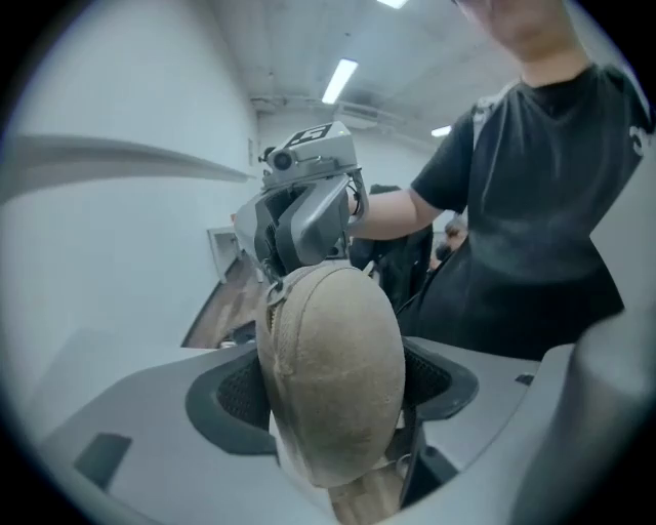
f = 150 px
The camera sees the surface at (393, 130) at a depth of 3421 mm.
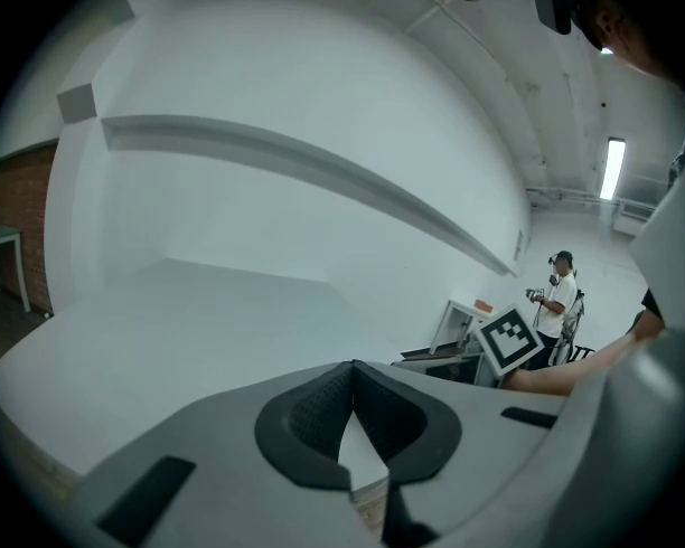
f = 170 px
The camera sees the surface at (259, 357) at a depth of 353 mm.
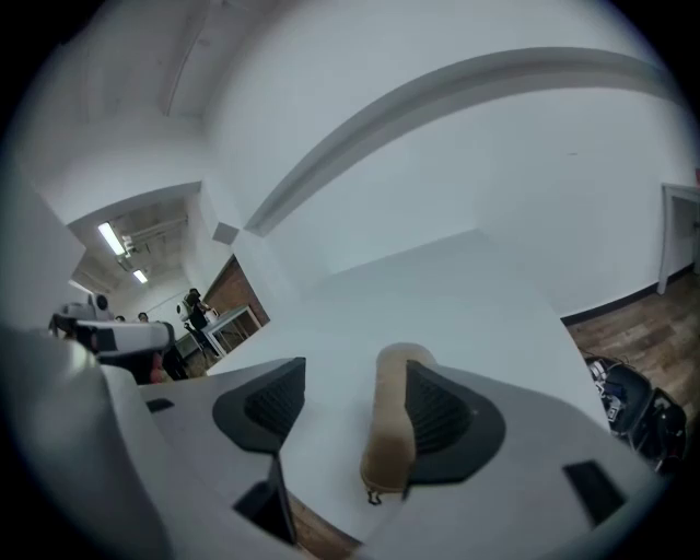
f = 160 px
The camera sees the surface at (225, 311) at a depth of 3646 mm.
